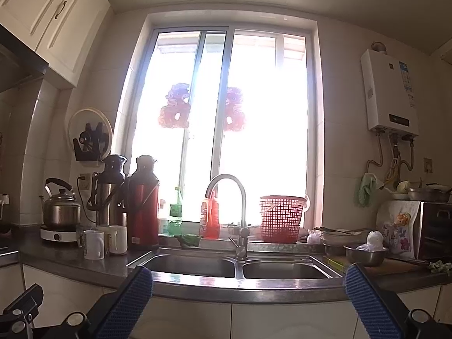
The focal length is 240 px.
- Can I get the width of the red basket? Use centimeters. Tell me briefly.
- I'd say 18.8 cm.
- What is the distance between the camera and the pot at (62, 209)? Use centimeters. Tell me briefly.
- 81.7 cm or so.
